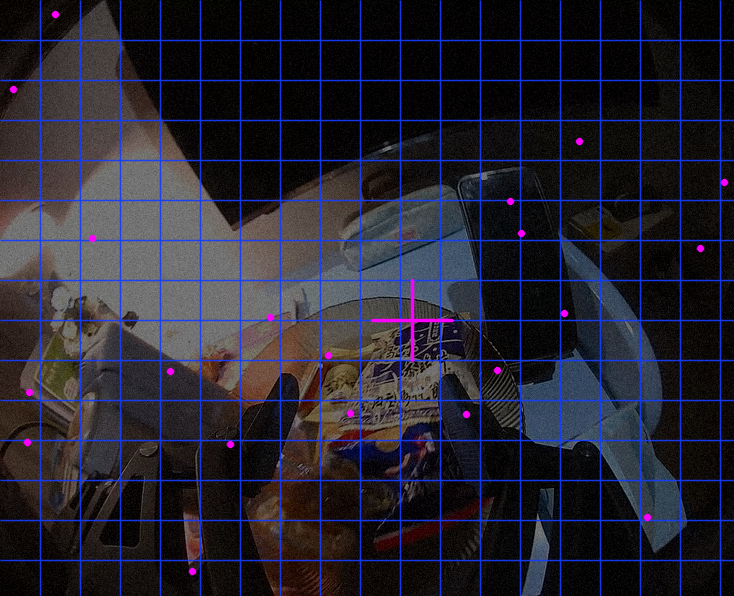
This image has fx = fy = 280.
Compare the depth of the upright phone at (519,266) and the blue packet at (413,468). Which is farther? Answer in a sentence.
In this photo, of the upright phone at (519,266) and the blue packet at (413,468), the more distant one is the upright phone.
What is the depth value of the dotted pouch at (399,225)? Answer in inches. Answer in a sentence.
The range from the camera to the dotted pouch at (399,225) is 15.5 inches.
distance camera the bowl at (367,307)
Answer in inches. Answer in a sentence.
In this image, the depth of the bowl at (367,307) is roughly 11.2 inches.
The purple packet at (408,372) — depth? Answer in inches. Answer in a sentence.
Along the camera's viewing axis, the purple packet at (408,372) is 7.7 inches out.
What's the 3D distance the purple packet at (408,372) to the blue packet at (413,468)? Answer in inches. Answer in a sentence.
The estimated distance from the blue packet at (413,468) to the purple packet at (408,372) is 2.8 inches.
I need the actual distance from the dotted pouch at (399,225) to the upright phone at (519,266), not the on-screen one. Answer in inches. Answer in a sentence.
The real-world distance between the dotted pouch at (399,225) and the upright phone at (519,266) is approximately 9.0 inches.
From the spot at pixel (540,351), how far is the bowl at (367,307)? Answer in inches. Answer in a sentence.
The real-world distance between the spot at pixel (540,351) and the bowl at (367,307) is approximately 6.7 inches.
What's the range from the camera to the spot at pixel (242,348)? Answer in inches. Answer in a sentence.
Along the camera's viewing axis, the spot at pixel (242,348) is 16.0 inches out.
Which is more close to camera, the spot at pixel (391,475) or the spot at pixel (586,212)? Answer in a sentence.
For the spot at pixel (391,475) versus the spot at pixel (586,212), closer to the camera is the spot at pixel (391,475).
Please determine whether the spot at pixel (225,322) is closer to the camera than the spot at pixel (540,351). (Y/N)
N
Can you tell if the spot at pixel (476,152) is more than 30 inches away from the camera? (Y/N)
N
